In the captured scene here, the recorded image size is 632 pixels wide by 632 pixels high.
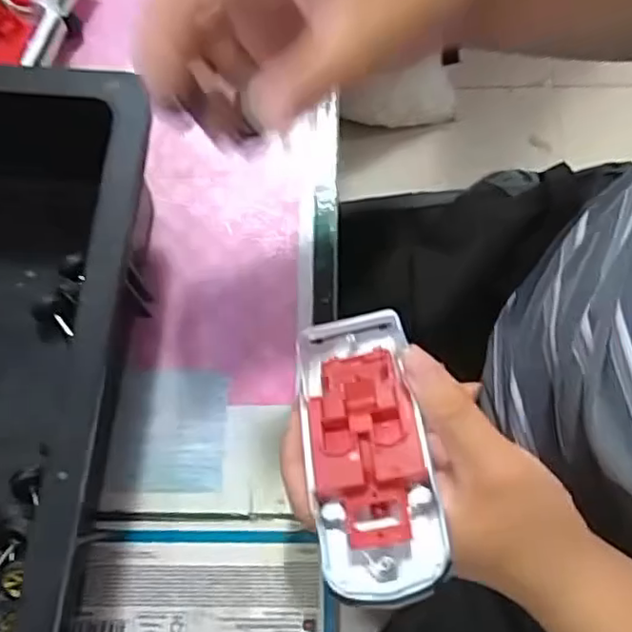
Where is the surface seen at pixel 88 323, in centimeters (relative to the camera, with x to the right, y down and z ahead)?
(-10.7, 0.3, 29.1)

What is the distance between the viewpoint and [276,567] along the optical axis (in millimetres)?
333

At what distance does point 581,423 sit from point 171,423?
23.0cm

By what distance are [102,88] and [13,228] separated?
0.145m

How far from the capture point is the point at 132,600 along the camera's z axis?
1.079ft

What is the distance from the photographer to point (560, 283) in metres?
0.374

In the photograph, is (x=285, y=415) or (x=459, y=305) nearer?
(x=285, y=415)

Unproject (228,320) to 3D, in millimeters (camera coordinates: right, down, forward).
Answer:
(-53, 3, 374)

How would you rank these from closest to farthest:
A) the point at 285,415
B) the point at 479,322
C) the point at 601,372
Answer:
the point at 601,372 → the point at 285,415 → the point at 479,322

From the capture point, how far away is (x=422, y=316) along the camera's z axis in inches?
19.43

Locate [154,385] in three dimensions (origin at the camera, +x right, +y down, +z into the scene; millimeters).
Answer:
(-94, 40, 359)

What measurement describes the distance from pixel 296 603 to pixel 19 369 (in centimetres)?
20.9

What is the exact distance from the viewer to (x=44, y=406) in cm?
35.5

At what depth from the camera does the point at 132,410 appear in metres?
0.357

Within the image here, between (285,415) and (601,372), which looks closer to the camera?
(601,372)

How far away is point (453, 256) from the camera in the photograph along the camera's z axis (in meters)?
0.507

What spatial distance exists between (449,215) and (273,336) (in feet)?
0.779

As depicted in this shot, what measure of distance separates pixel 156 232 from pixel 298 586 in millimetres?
224

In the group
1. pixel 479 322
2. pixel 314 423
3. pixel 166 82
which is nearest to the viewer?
pixel 166 82

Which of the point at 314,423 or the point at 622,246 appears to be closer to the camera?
the point at 314,423

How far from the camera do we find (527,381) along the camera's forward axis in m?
0.396

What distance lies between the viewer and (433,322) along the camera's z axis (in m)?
0.490

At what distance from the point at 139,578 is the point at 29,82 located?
0.264 m
